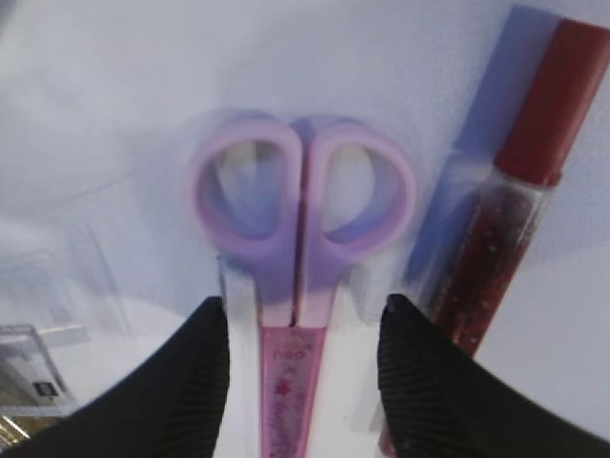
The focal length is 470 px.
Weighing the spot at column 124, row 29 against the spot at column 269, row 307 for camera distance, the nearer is the spot at column 124, row 29.
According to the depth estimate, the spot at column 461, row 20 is 95 millimetres from the camera.
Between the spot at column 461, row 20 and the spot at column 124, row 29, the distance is 68 millimetres.
